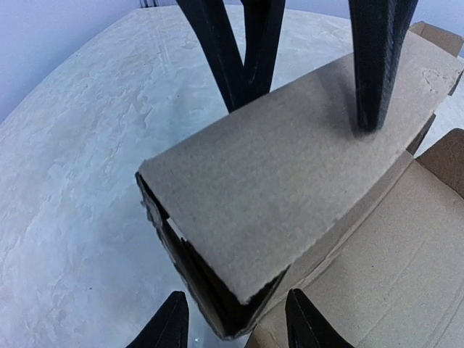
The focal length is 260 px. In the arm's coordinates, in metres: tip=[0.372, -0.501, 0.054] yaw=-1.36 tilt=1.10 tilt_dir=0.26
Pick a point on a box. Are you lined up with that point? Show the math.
Box: at (251, 202)
Spot straight below the gripper: (235, 301)
Offset right in the image ≈ 0.009 m
Offset up in the image ≈ 0.013 m
Image right, in the arm's axes = (cos(yaw), sin(yaw)) = (cos(-1.36), sin(-1.36)) = (0.209, -0.978)
Image up, in the arm's axes = (-sin(yaw), cos(yaw)) = (0.978, 0.209)
Move = offset right * image right + offset up * image up = 0.009 * (0.209, -0.978) + 0.013 * (0.978, 0.209) = (0.015, -0.006) m
New position = tip + move = (0.372, -0.501) + (0.015, -0.006) = (0.387, -0.507) m
Distance to move = sqrt(0.015^2 + (-0.006)^2) = 0.016 m
Lined up (within 0.02 m)? 0.016 < 0.02, so yes
